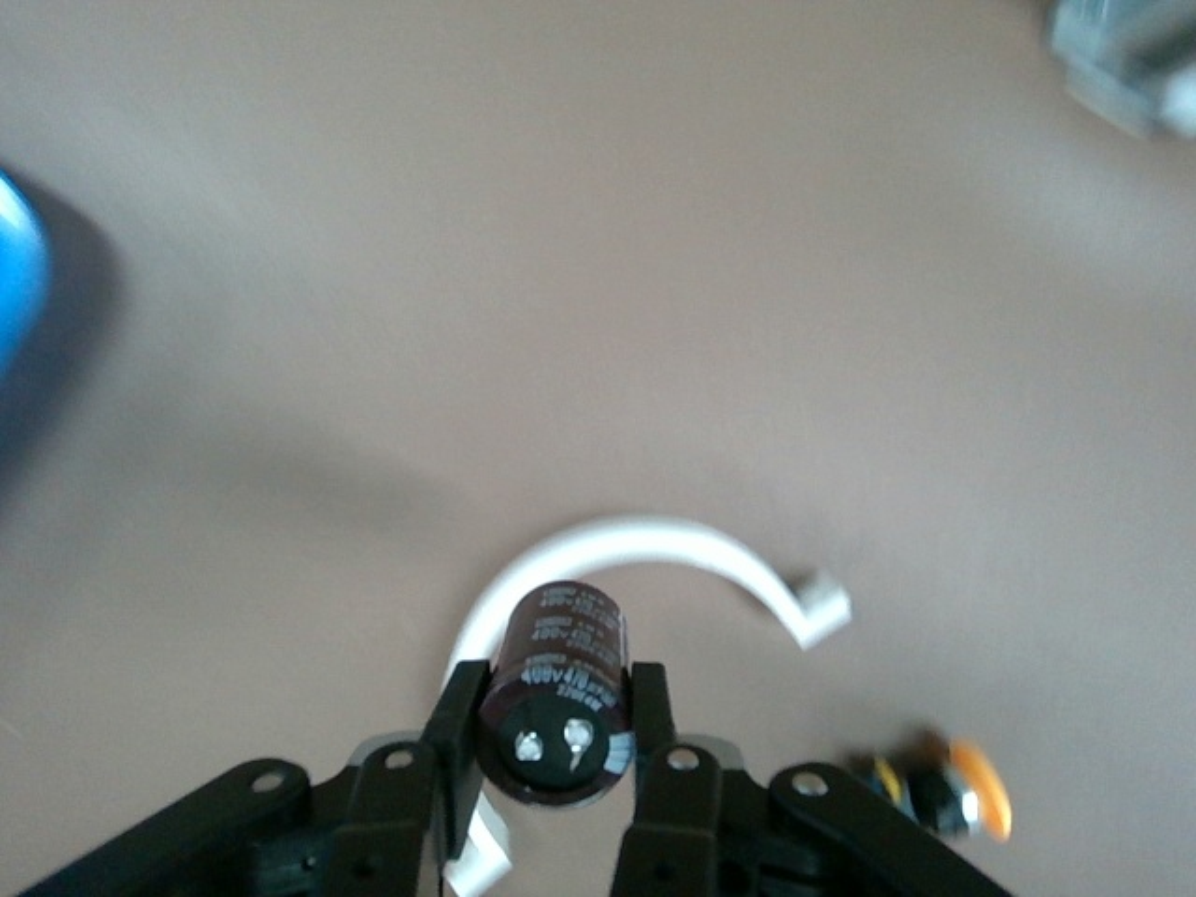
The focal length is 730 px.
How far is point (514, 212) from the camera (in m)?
0.30
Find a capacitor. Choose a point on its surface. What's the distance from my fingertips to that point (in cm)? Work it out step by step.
Where the fingertips would meet: pixel (558, 730), depth: about 16.4 cm
Capacitor: pixel (557, 739), depth: about 13.4 cm
Forward = object depth - fingertip depth = 13.4 - 16.4 = -3.0 cm
Right of the fingertips: about 0.2 cm
Down from the fingertips: about -1.0 cm
Total distance = sqrt(forward^2 + right^2 + down^2) = sqrt((-3.0)^2 + 0.2^2 + (-1.0)^2) = 3.2 cm
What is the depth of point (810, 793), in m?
0.11
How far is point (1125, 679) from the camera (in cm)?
34.1
